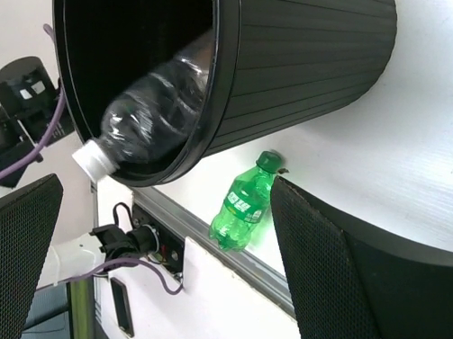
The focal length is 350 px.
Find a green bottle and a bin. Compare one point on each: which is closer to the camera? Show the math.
Green bottle: pixel (247, 201), depth ~ 48.1 cm
Bin: pixel (299, 11), depth ~ 21.9 cm
Depths: 21.9 < 48.1
Closer: bin
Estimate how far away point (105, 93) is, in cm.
36.8
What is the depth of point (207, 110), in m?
0.19
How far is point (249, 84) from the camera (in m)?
0.20
